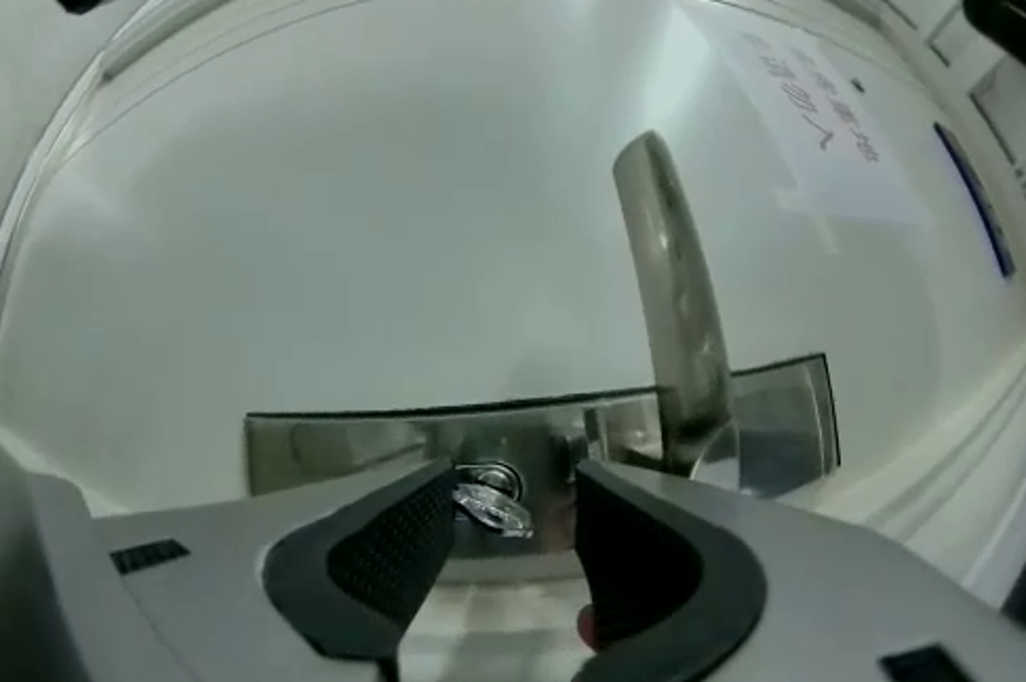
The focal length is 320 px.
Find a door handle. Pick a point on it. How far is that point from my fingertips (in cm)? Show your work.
Where the fingertips would meet: at (488, 456), depth ≈ 10.7 cm
Door handle: at (668, 287), depth ≈ 9.4 cm
Ahead = object depth - fingertip depth = 9.4 - 10.7 = -1.3 cm
Right of the fingertips ≈ 5.8 cm
Down from the fingertips ≈ -5.9 cm
Distance = √(ahead² + right² + down²) = √((-1.3)² + 5.8² + (-5.9)²) = 8.4 cm
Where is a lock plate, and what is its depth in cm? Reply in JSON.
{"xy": [338, 447], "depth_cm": 13.8}
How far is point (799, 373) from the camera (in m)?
0.141
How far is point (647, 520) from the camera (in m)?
0.068
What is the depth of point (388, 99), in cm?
20.8
